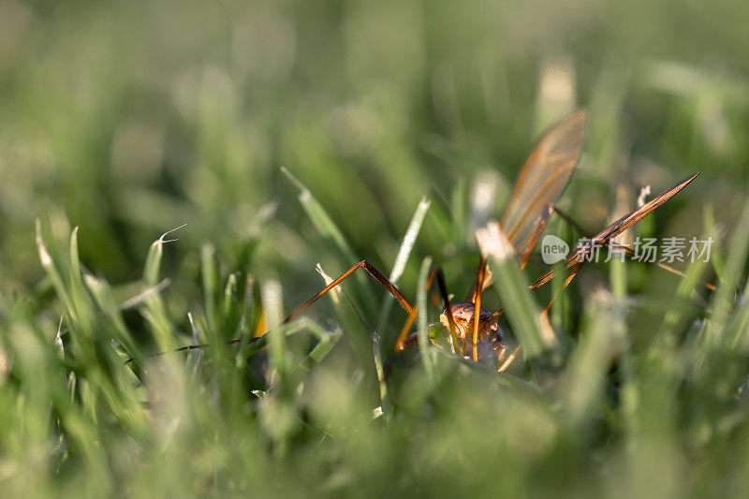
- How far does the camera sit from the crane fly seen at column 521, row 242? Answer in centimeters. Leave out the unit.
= 7.5
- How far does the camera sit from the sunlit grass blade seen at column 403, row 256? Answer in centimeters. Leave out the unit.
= 7.4
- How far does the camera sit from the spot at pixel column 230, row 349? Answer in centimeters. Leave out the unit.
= 7.1
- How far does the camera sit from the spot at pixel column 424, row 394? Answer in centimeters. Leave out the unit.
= 6.6
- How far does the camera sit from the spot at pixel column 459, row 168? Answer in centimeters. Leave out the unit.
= 9.9
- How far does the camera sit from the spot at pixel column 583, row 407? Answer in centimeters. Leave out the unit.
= 6.1
